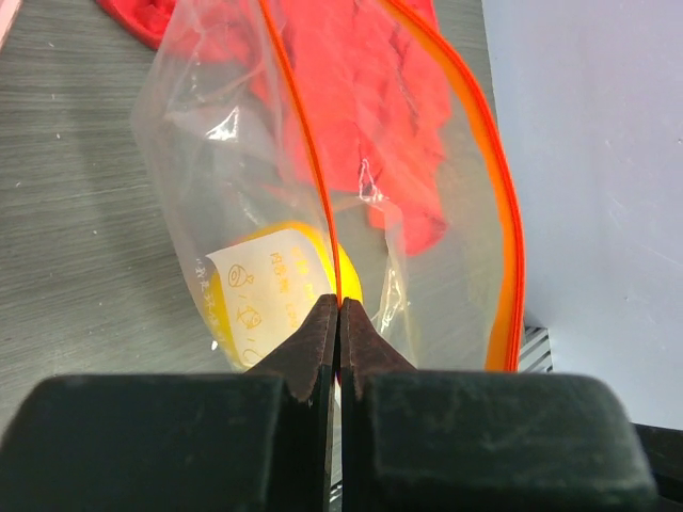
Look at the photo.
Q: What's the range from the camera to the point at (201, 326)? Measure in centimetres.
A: That's 35.3 centimetres.
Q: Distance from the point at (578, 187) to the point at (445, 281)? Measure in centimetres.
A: Around 28.1 centimetres, point to point.
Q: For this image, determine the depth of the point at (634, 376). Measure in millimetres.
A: 650 millimetres, roughly.
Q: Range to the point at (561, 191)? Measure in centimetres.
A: Roughly 65.5 centimetres from the viewpoint.
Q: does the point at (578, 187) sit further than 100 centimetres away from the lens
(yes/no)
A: no
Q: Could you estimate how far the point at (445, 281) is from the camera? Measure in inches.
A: Close to 21.5 inches.
